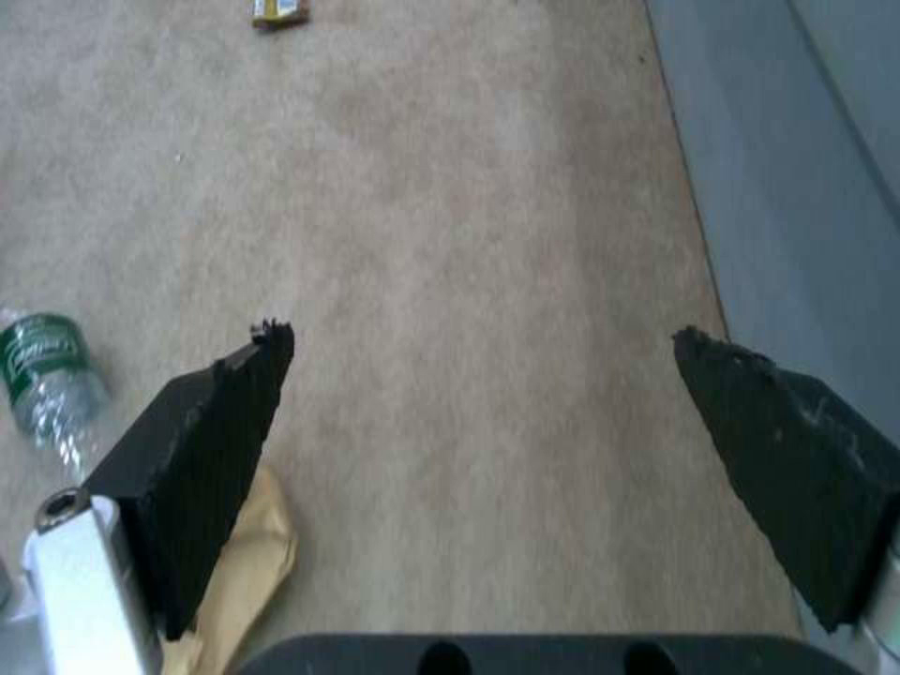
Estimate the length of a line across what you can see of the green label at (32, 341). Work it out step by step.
True span ~ 4.5 cm
Edge pixels: (21, 320), (48, 372)
Span in pixels = sqrt((48 - 21)**2 + (372 - 320)**2) = 59 px
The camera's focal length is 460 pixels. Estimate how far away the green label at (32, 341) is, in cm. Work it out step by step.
Distance from the camera = focal length * true span / span in pixels = 460 * 4.5 / 59 = 35.1 cm
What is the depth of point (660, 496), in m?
0.344
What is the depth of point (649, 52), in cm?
54.3
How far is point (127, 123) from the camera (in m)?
0.568
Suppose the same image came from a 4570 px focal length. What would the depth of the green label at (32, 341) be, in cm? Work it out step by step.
Distance from the camera = focal length * true span / span in pixels = 4570 * 4.5 / 59 = 348.6 cm
